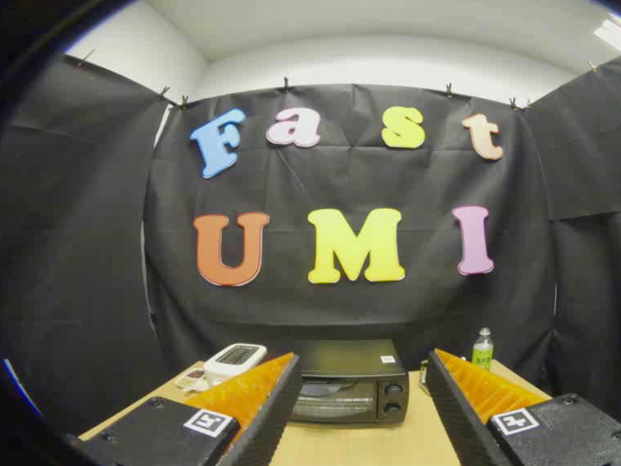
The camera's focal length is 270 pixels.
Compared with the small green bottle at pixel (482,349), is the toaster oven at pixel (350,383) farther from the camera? no
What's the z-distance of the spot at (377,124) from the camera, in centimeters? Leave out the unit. 100.2
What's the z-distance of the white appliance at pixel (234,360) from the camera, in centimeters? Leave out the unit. 60.1
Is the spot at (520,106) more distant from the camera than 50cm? yes
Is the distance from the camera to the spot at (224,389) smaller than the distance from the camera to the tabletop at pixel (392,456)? yes
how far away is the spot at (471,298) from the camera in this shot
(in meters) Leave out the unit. 0.830
